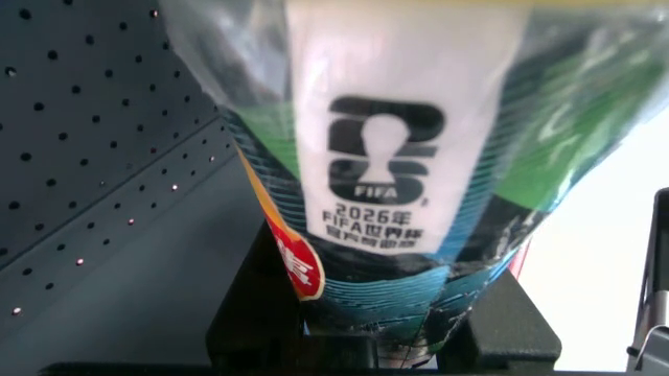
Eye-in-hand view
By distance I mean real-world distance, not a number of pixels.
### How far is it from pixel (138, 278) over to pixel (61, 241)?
I'd say 6.7 centimeters.

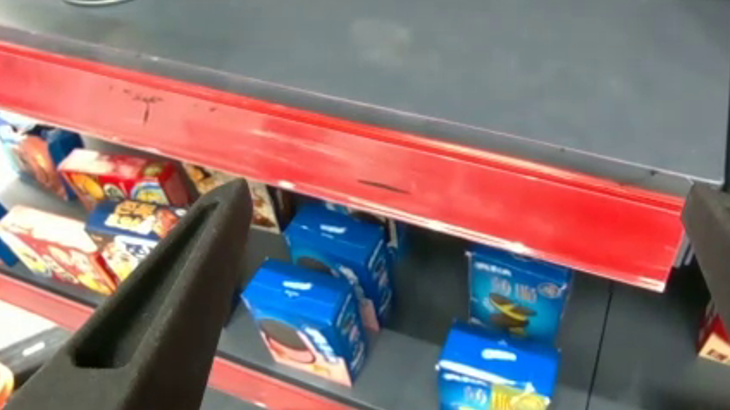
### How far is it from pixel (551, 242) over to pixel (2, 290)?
I'd say 76.8 centimeters.

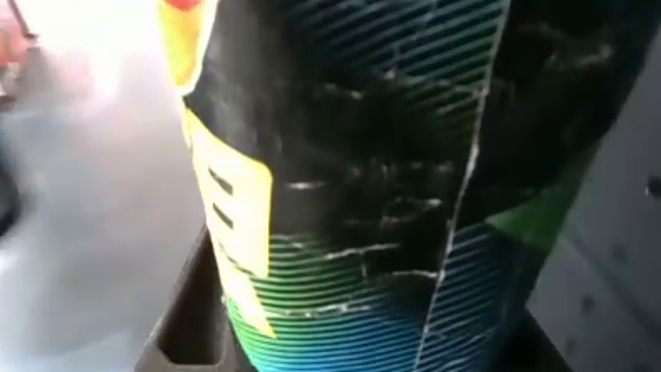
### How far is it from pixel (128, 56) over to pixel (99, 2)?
I'd say 12.6 centimeters.

